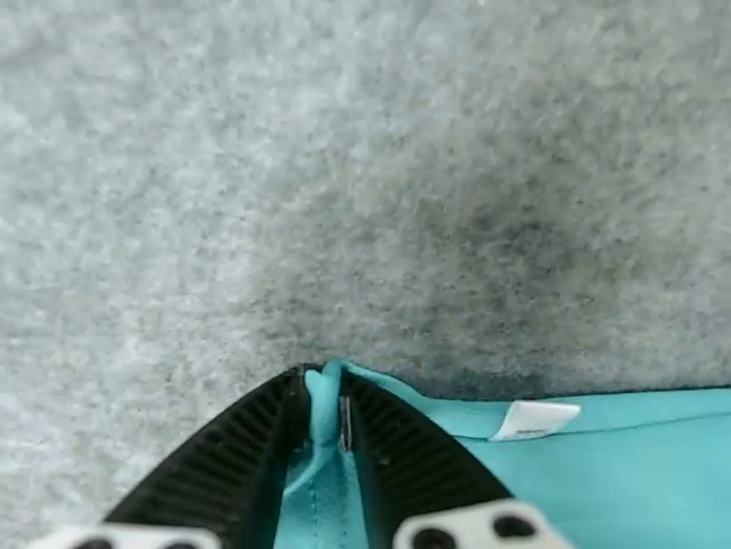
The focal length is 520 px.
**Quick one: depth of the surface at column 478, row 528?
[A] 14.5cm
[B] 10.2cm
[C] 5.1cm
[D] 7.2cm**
D

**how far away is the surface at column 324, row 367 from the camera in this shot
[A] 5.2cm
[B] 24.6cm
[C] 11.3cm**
C

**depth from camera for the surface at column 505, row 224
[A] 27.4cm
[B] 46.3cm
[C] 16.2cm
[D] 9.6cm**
D

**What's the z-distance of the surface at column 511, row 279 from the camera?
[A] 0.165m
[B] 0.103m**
B

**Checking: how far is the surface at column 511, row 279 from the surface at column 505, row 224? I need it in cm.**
1.3cm

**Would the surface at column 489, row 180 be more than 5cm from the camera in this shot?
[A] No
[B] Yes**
B

